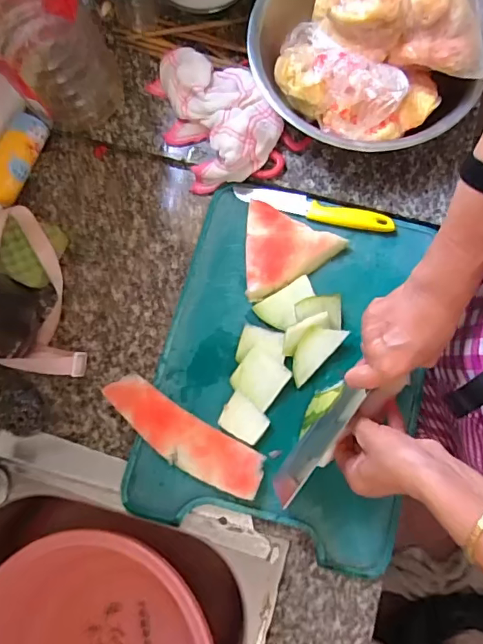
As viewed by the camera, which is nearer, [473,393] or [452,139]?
[473,393]

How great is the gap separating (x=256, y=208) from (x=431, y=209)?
21.2 cm

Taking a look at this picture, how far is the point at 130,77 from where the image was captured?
2.038 ft

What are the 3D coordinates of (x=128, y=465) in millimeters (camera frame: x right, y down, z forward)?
(-118, 151, 576)

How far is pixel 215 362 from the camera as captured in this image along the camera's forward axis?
22.91 inches

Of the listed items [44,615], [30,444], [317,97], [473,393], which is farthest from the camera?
[44,615]

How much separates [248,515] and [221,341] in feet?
0.616

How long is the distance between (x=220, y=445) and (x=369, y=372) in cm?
19.2

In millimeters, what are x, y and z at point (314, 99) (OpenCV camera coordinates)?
(83, -254, 530)

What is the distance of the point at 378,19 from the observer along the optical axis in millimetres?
453

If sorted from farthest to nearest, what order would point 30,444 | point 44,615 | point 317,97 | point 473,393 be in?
point 44,615 > point 30,444 > point 317,97 > point 473,393

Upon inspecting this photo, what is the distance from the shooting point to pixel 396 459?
0.425m

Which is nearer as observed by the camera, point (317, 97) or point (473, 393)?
point (473, 393)

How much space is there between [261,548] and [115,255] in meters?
0.369

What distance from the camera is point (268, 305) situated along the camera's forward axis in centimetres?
57.3

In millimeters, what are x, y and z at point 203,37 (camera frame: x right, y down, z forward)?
(-49, -368, 608)

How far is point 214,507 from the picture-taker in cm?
56.5

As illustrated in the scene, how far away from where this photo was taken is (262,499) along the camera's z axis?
55.6 centimetres

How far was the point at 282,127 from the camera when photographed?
0.572 metres

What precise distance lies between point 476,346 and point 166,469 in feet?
1.142

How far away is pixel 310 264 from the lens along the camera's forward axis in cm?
56.6

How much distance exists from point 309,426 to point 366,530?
11.8 centimetres

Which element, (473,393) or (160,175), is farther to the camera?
(160,175)
